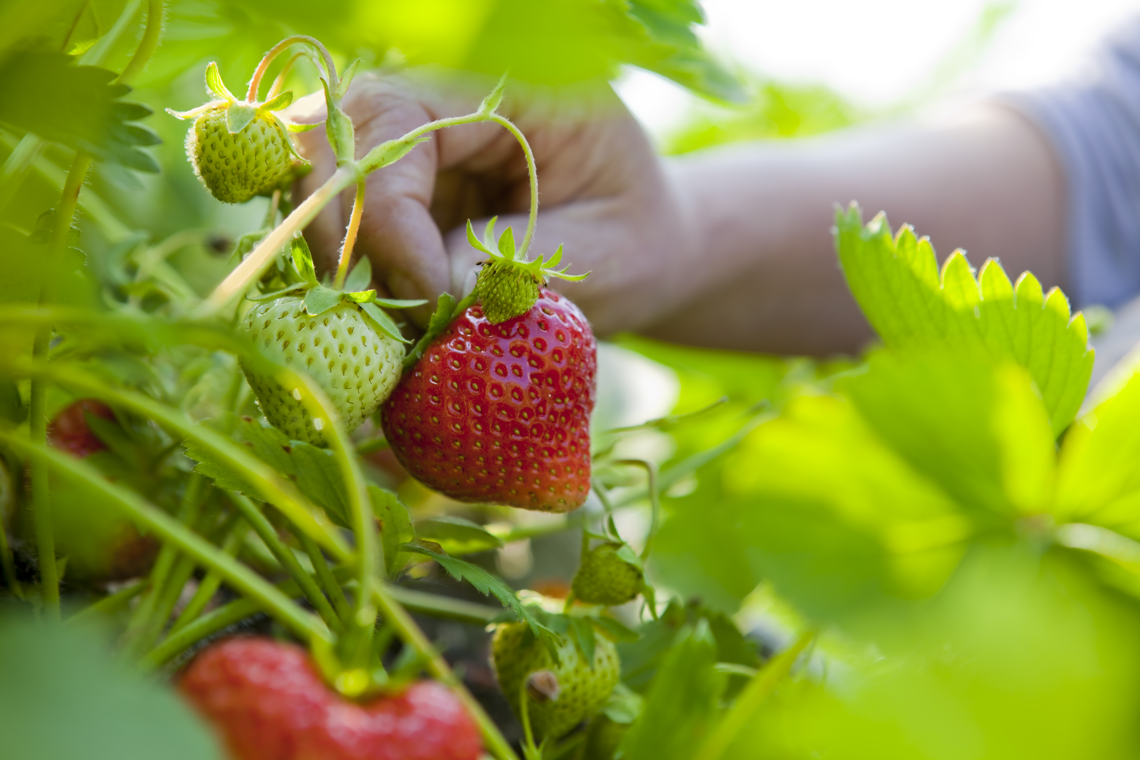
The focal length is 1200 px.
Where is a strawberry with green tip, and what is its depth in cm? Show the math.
Location: (501, 393)
Opposite edges: (485, 503), (510, 231)
Size in pixels = sqrt((510 - 485)^2 + (503 - 231)^2) = 273 px
Physical size ≈ 4.7 cm
Depth = focal length * physical size / size in pixels = 1200 * 4.7 / 273 = 20.7 cm
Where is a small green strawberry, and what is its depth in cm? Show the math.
Location: (323, 347)
Opposite edges: (302, 239), (318, 444)
Size in pixels = sqrt((318 - 302)^2 + (444 - 239)^2) = 206 px
Physical size ≈ 3.3 cm
Depth = focal length * physical size / size in pixels = 1200 * 3.3 / 206 = 19.2 cm
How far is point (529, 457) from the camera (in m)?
0.209
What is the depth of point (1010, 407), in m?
0.153
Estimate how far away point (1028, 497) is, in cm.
16.3
